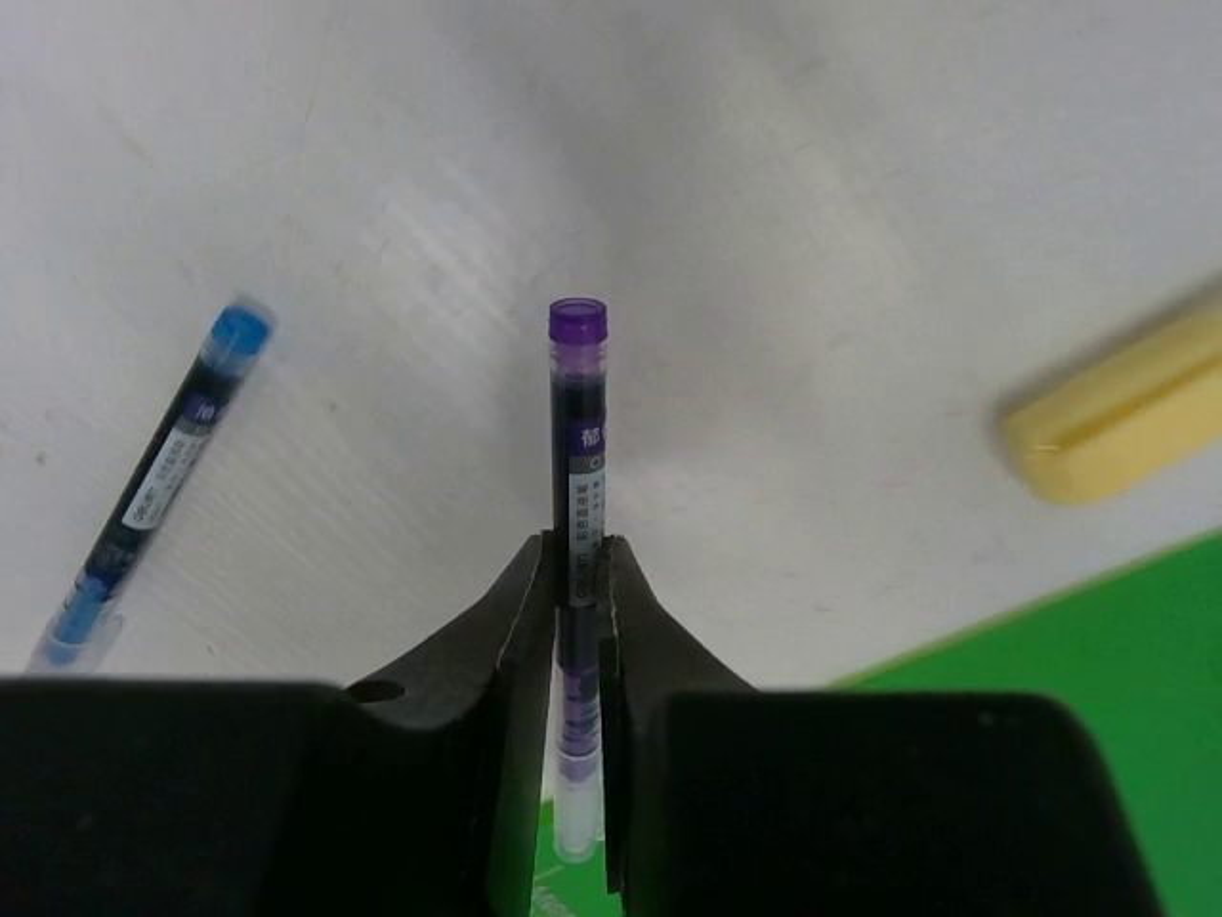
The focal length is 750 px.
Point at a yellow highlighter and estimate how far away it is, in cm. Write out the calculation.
Pixel: (1142, 409)
Opposite edges: (1104, 361), (1162, 467)
Apparent size = √((1162 − 1104)² + (467 − 361)²) = 121 px
True size ≈ 2.3 cm
Distance = focal length × true size ÷ apparent size = 750 × 2.3 ÷ 121 = 14.3 cm
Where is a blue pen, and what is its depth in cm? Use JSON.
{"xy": [83, 631], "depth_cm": 18.5}
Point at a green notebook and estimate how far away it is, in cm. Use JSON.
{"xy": [1127, 648], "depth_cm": 18.4}
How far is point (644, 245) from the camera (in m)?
0.143
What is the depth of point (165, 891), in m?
0.028
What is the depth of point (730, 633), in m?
0.187
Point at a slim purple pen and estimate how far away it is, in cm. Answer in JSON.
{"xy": [579, 319], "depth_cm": 11.7}
